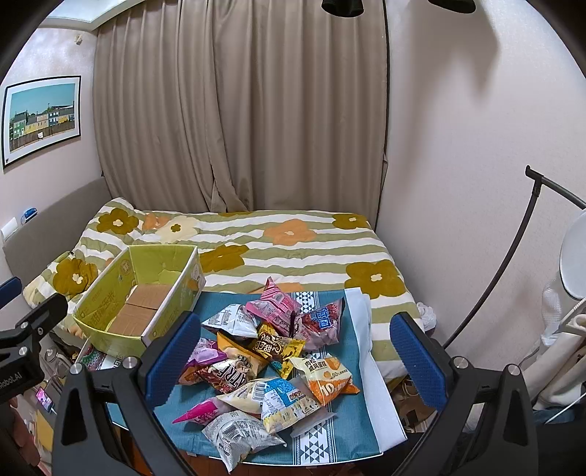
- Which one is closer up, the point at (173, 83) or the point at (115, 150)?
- the point at (173, 83)
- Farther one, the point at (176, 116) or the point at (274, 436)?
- the point at (176, 116)
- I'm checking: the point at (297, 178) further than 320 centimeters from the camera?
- nope
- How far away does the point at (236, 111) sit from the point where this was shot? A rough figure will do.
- 119 centimeters
